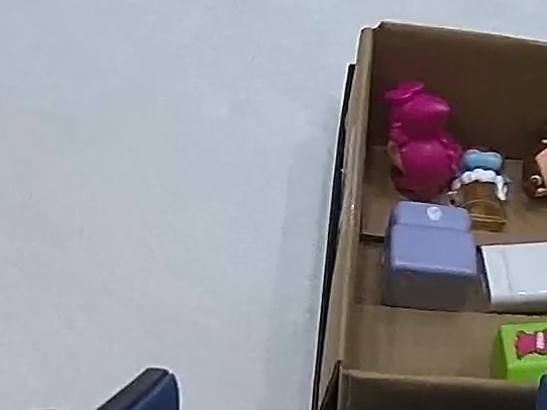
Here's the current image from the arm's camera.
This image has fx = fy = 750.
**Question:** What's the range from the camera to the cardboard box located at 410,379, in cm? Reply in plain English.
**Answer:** Roughly 27.3 cm.

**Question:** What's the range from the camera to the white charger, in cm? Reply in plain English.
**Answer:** Roughly 37.9 cm.

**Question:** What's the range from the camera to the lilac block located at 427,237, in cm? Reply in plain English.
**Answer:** Roughly 36.3 cm.

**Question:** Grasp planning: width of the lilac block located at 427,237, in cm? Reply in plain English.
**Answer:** Around 4.4 cm across.

